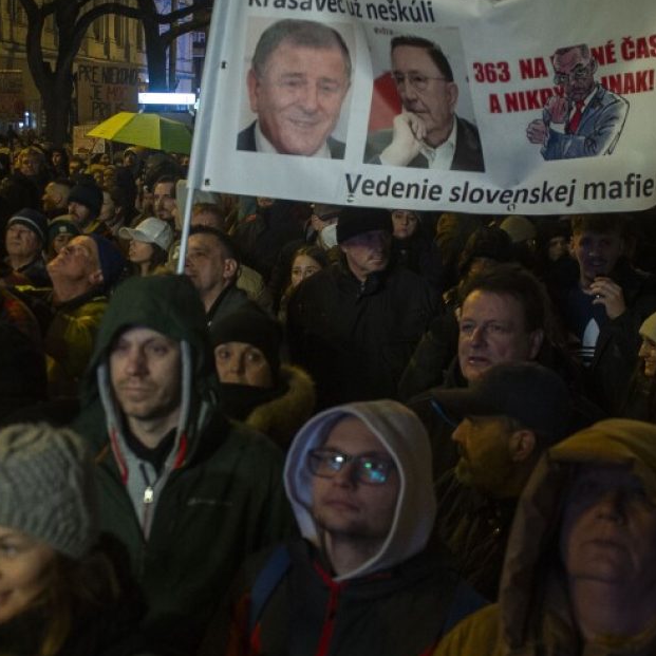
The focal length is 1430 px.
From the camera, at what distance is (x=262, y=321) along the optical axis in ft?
16.3

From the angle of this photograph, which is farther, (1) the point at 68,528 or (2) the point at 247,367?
(2) the point at 247,367

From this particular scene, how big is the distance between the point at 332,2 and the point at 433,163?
65 centimetres

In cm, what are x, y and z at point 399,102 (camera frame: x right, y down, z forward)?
(24, -77, 490)

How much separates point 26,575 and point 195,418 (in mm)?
998

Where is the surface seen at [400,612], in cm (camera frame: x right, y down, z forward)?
(15, 59, 300)

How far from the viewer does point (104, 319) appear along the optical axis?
3723 mm

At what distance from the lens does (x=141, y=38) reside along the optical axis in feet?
253

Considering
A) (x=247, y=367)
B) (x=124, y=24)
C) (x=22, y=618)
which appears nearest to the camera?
(x=22, y=618)

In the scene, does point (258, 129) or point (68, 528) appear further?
point (258, 129)

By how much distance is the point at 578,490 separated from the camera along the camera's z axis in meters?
2.68

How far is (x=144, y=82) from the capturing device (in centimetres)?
7624

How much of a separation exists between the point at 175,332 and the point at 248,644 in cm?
87

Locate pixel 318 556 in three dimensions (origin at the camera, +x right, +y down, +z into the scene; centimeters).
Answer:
(-2, 50, 314)

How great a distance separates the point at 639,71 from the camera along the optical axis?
15.5ft

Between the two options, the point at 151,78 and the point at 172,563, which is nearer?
the point at 172,563

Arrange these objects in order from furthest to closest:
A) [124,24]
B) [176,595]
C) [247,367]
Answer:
[124,24]
[247,367]
[176,595]

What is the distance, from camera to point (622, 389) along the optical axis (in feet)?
20.2

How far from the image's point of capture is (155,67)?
134 feet

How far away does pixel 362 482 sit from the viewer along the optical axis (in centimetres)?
311

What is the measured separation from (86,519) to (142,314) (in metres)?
0.95

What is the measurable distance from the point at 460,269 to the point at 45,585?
636 cm

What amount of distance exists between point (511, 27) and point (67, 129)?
3596 centimetres
